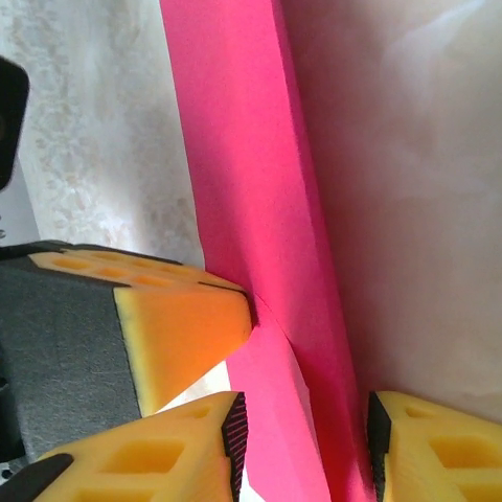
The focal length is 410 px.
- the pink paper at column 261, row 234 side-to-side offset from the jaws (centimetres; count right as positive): -1.2
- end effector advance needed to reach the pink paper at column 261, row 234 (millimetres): 35
